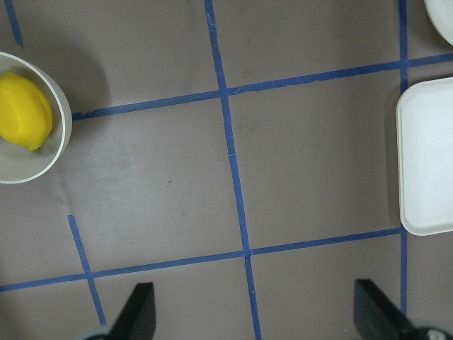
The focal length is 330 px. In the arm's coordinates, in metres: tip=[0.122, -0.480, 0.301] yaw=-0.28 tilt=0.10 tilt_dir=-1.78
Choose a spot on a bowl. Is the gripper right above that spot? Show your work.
Bowl: at (23, 164)
Spot straight below the gripper: (235, 164)
Offset right in the picture ≈ -0.273 m
Offset up in the picture ≈ 0.016 m
Picture right, in the arm's axes = (cos(yaw), sin(yaw)) = (cos(-0.28), sin(-0.28)) = (0.961, -0.276)
Picture up, in the arm's axes = (-sin(yaw), cos(yaw)) = (0.276, 0.961)
Move = offset right * picture right + offset up * picture up = -0.273 * (0.961, -0.276) + 0.016 * (0.276, 0.961) = (-0.258, 0.091) m
Goal = tip + move = (0.122, -0.480) + (-0.258, 0.091) = (-0.136, -0.389) m
Length of the move = sqrt((-0.258)^2 + 0.091^2) = 0.274 m
Lined up (within 0.02 m)? 0.274 >= 0.02, so no
